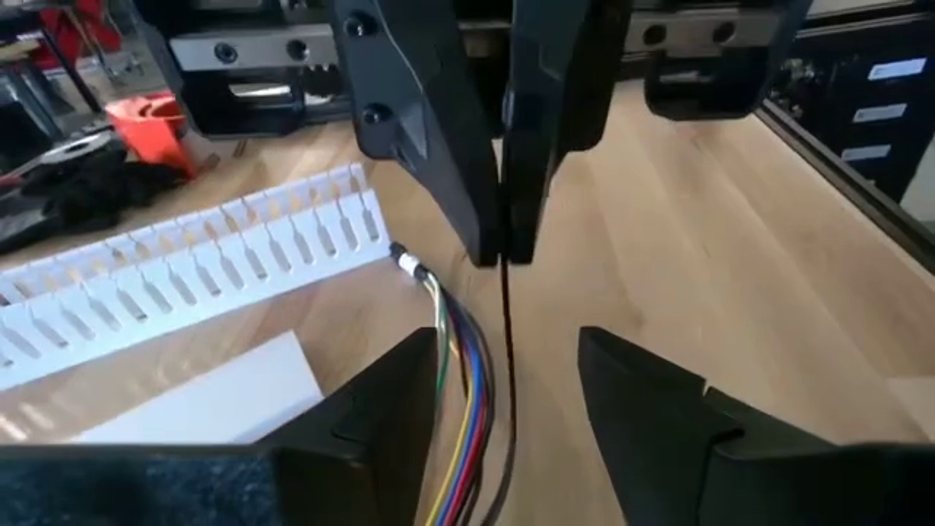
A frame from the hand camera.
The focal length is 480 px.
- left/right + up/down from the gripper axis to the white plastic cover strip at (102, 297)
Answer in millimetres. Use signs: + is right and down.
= -214, 48
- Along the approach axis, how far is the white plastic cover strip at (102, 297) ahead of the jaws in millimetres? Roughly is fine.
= 140
